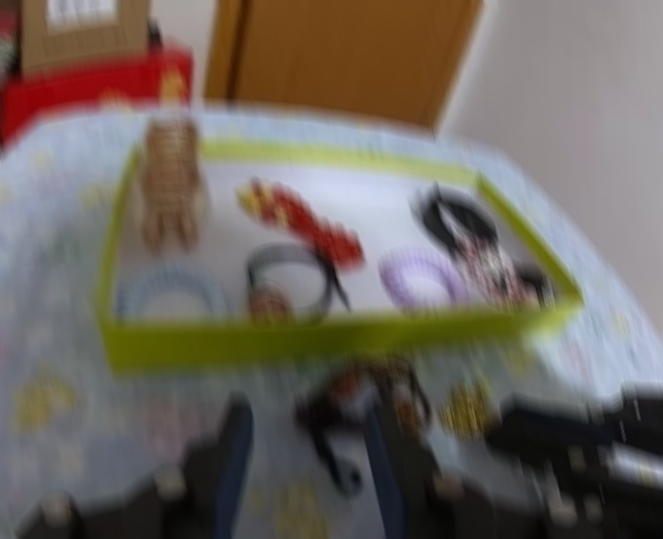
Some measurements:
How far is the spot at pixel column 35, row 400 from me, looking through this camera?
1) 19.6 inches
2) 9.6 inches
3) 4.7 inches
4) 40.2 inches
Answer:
3) 4.7 inches
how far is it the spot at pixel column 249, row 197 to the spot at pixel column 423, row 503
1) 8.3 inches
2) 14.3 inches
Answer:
1) 8.3 inches
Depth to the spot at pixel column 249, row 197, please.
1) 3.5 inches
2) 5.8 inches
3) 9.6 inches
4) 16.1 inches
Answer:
3) 9.6 inches
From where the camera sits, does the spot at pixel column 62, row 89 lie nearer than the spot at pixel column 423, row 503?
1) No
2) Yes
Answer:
1) No
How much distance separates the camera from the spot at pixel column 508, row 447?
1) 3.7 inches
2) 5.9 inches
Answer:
2) 5.9 inches
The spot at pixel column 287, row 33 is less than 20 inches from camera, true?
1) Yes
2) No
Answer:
2) No
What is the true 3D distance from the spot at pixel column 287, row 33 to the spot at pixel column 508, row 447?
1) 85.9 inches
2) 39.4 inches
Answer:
2) 39.4 inches
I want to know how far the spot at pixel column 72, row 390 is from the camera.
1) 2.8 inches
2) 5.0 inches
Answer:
2) 5.0 inches
